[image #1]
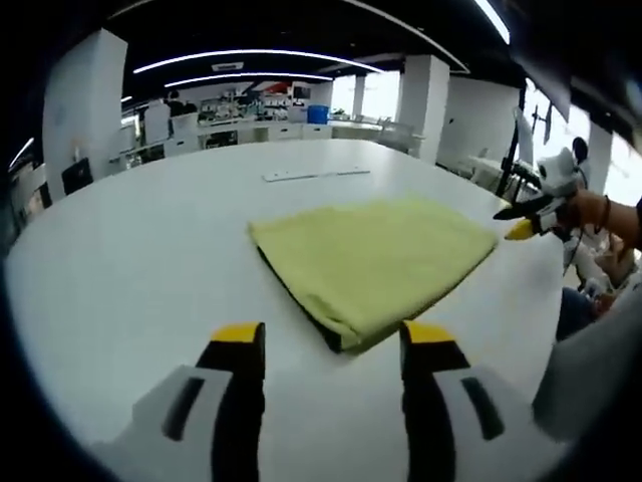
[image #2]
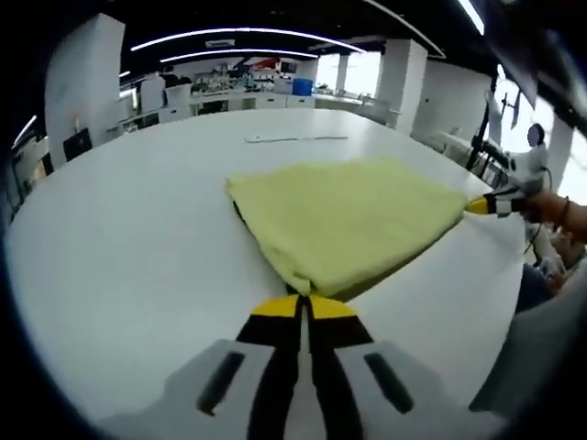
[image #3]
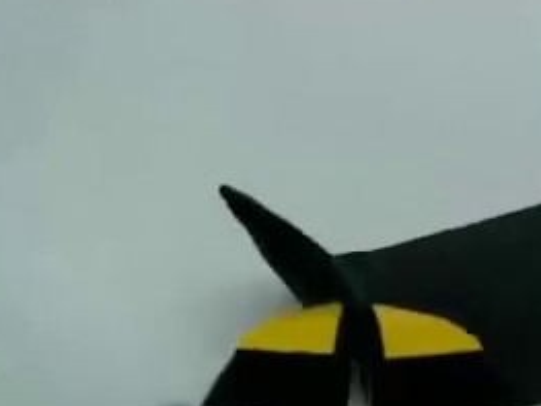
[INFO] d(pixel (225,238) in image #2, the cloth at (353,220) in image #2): 5.6 inches
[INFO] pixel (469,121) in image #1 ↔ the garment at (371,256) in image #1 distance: 208.5 inches
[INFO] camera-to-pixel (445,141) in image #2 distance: 66.2 inches
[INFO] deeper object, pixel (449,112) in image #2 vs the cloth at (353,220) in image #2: pixel (449,112) in image #2
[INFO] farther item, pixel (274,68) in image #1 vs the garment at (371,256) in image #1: pixel (274,68) in image #1
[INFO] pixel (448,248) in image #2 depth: 7.8 inches
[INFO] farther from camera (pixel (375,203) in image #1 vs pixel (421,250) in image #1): pixel (375,203) in image #1
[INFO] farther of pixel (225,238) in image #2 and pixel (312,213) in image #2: pixel (312,213) in image #2
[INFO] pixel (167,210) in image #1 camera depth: 12.5 inches
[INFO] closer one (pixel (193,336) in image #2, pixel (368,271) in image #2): pixel (193,336) in image #2
